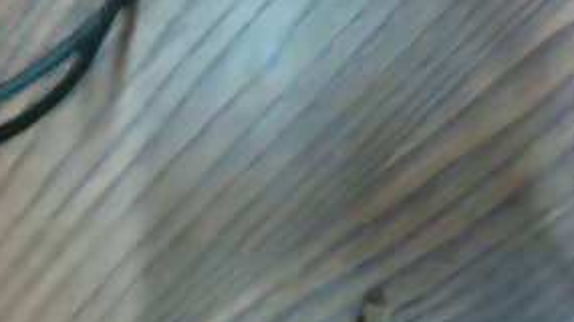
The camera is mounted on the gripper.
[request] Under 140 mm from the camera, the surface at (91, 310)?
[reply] No
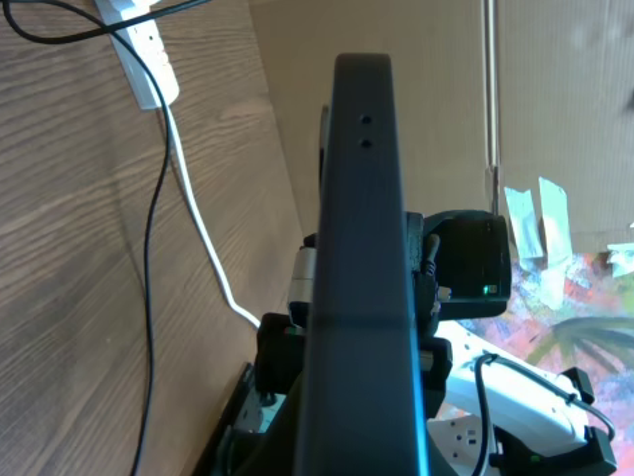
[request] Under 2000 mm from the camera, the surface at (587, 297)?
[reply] Yes
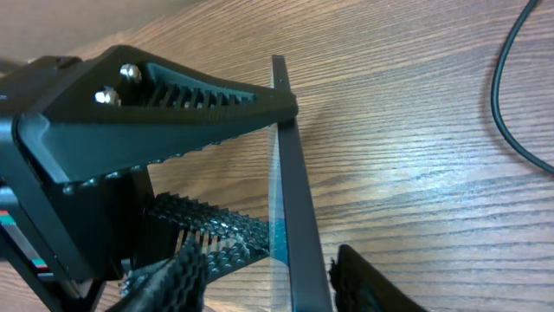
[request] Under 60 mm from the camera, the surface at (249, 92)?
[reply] No
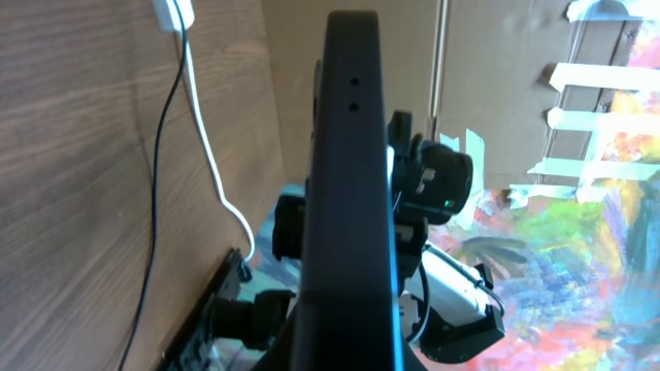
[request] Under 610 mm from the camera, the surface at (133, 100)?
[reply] Yes
